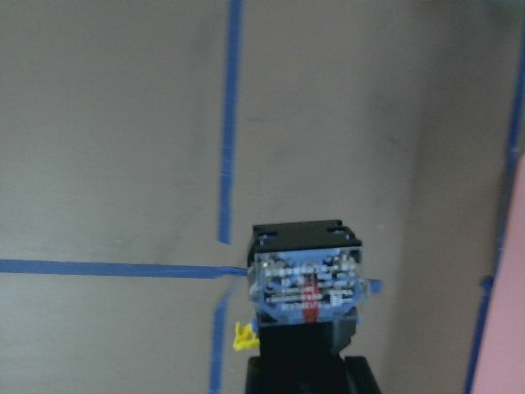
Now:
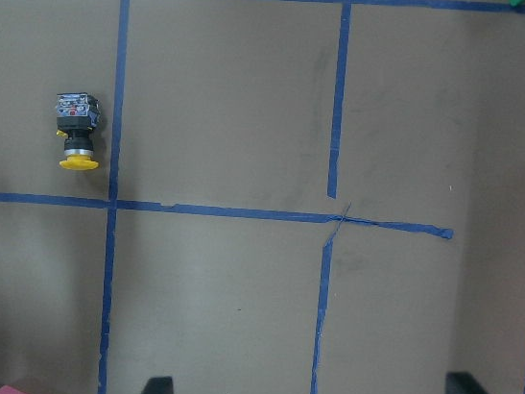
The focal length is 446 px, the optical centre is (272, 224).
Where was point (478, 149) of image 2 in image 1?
[416, 176]
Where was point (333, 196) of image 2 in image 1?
[226, 241]
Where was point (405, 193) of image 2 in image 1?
hidden
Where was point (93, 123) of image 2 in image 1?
out of view
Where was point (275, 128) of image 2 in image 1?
[137, 143]
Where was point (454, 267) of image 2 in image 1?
[380, 325]
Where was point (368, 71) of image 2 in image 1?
[274, 62]
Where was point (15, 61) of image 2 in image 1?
out of view
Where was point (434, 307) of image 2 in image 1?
hidden
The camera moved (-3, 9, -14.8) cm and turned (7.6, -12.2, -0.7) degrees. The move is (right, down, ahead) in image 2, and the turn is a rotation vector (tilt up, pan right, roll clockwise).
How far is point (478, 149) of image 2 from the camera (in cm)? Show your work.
In image 1: (416, 176)
Lens distortion: small
Without the rotation = (416, 176) rotated by (-7.6, 12.2, 0.7) degrees = (530, 236)
Shift in y = 236 − 149 = 87 px
Pixels from centre = 236 − 224 = 12 px
Depth = (focal length × move down − pixels from centre × move ahead) ÷ shift = (446 × 9 − 12 × (-14.8)) ÷ 87 = (4014 − (-177.6)) ÷ 87 = 4191.6 ÷ 87 = 48.2 cm
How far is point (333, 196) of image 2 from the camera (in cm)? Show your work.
In image 1: (226, 241)
Lens distortion: small
Without the rotation = (226, 241) rotated by (-7.6, 12.2, 0.7) degrees = (321, 301)
Shift in y = 301 − 196 = 105 px
Pixels from centre = 301 − 224 = 77 px
Depth = (focal length × move down − pixels from centre × move ahead) ÷ shift = (446 × 9 − 77 × (-14.8)) ÷ 105 = (4014 − (-1139.6)) ÷ 105 = 5153.6 ÷ 105 = 49.1 cm
